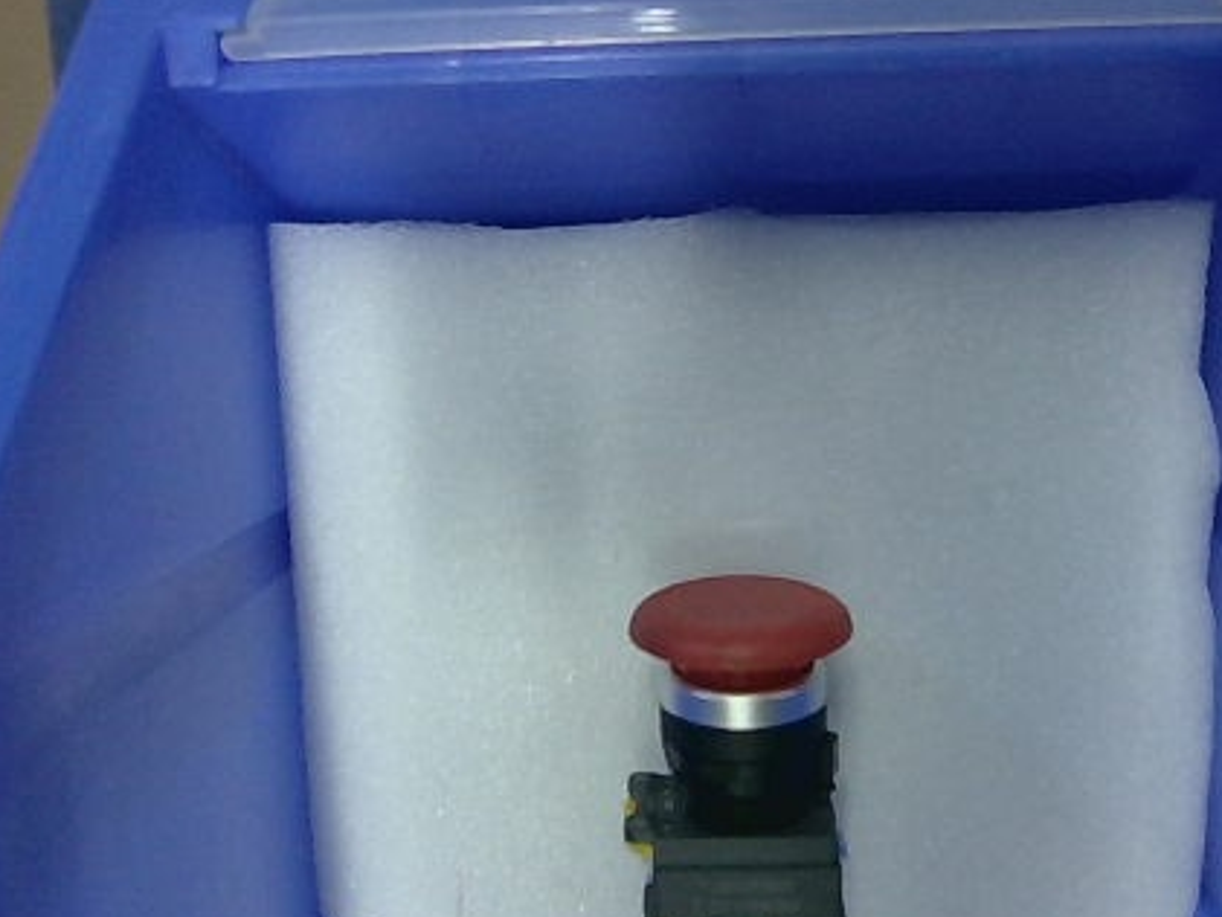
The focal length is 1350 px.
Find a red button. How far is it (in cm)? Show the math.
Position in the image: (730, 631)
Endpoints: (631, 634), (849, 634)
Size in pixels = 849 - 631 = 218 px
Real size: about 3.7 cm
Distance = focal length * real size / size in pixels = 1350 * 3.7 / 218 = 22.9 cm
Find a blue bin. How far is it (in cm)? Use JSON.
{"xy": [71, 616], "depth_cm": 17.4}
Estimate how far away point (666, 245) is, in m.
0.243
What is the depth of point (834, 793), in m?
0.259
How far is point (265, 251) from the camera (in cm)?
23.9
